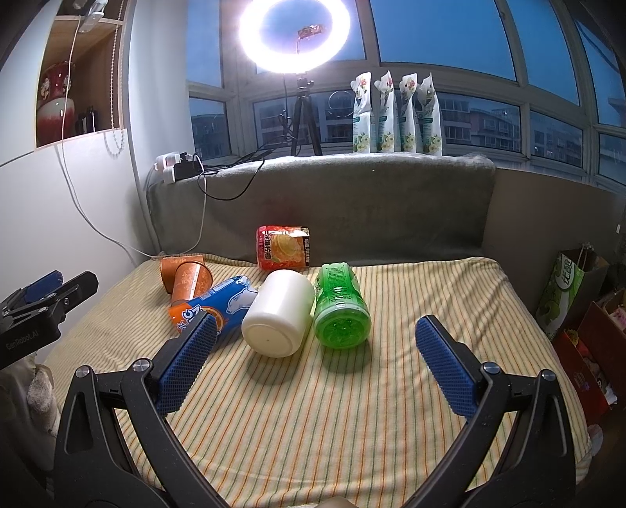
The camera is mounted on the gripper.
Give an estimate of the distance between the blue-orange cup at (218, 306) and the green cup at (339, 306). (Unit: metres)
0.151 metres
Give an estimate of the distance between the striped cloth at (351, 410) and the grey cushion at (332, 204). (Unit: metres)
0.358 metres
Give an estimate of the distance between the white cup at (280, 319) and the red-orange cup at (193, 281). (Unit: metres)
0.182 metres
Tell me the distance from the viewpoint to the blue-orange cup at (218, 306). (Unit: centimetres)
28.1 centimetres
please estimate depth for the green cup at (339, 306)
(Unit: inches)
9.7 inches
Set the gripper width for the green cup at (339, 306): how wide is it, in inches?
2.3 inches
